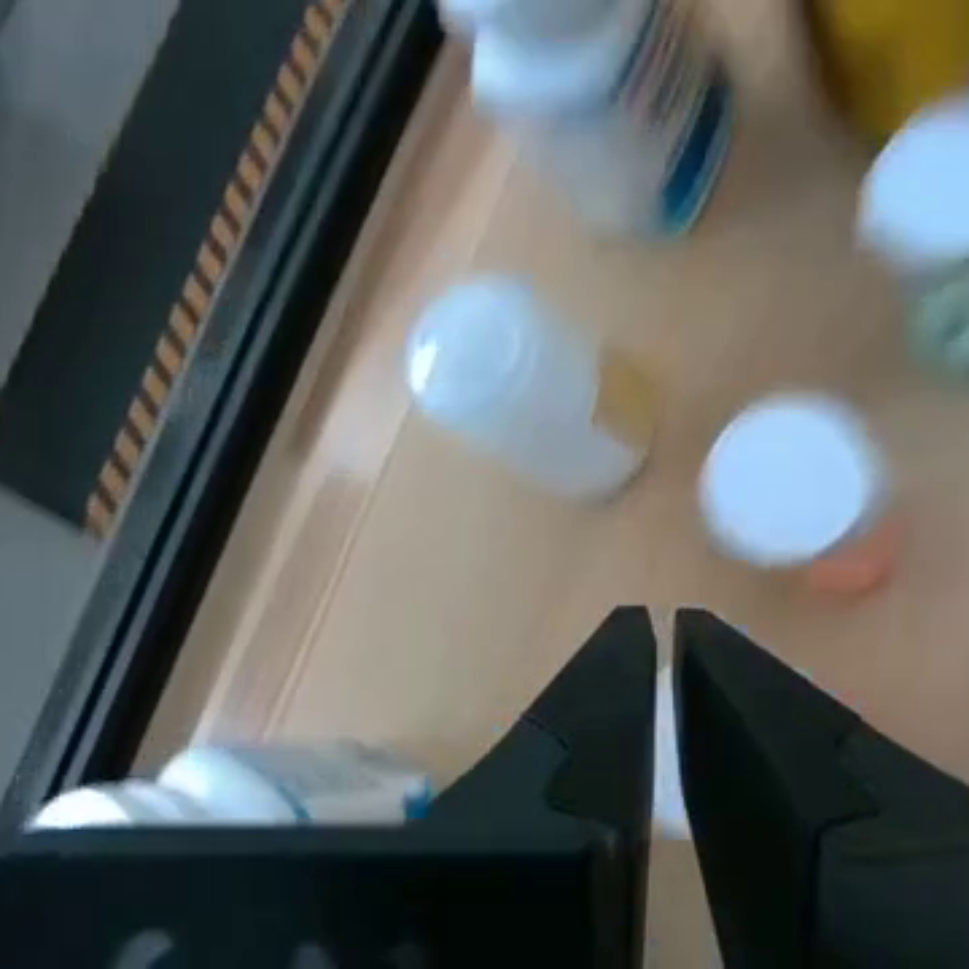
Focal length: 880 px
From the camera's view, to catch the white cap @ (962, 173) before it topples sideways into the white-capped bottle @ (531, 391), put the support on its right or left side?
Answer:
left
Which direction should the white cap @ (962, 173) be nudged, right or left, to bring it sideways toward the white-capped bottle @ (531, 391) in the picture?
Answer:
left
